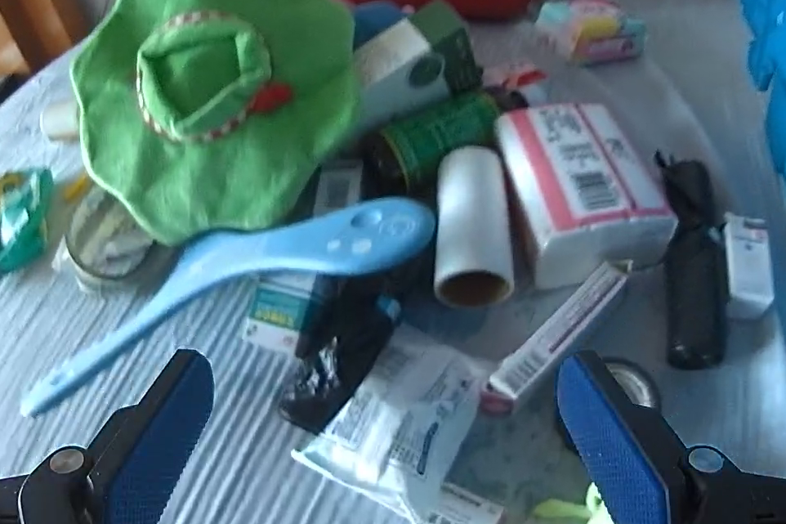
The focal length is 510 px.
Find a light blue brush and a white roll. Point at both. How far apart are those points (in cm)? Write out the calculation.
Light blue brush: at (375, 235), depth ≈ 24.9 cm
White roll: at (475, 253), depth ≈ 26.8 cm
Difference in the image plane ≈ 5.4 cm
Depth difference = 26.8 - 24.9 = 1.9 cm
Straight-line distance = √(difference in the image plane² + depth difference²) = √(5.4² + 1.9²) = 5.7 cm
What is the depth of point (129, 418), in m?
0.082
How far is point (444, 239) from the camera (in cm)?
28.5
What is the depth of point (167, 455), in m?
0.085
